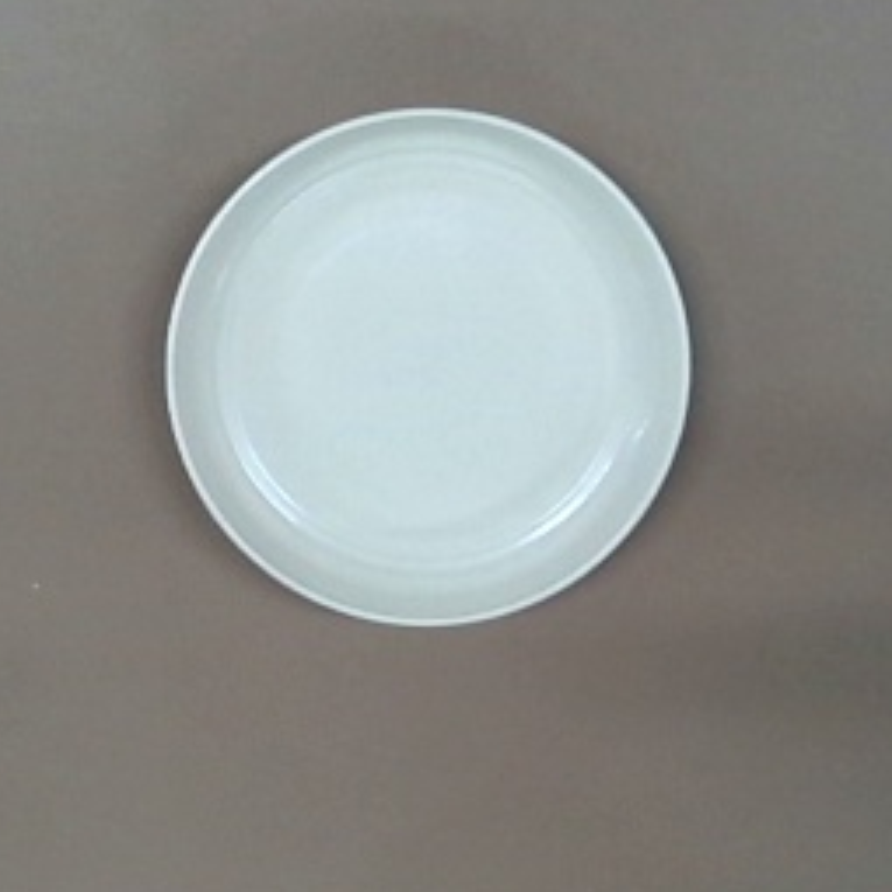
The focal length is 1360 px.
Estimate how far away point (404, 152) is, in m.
0.504
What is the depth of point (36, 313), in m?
0.533
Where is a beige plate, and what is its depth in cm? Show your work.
Position in the image: (432, 365)
Edges: (166, 369), (690, 369)
Apparent size = 690 − 166 = 524 px
True size ≈ 20.0 cm
Distance from the camera = focal length × true size ÷ apparent size = 1360 × 20.0 ÷ 524 = 51.9 cm
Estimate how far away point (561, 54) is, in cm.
50.7
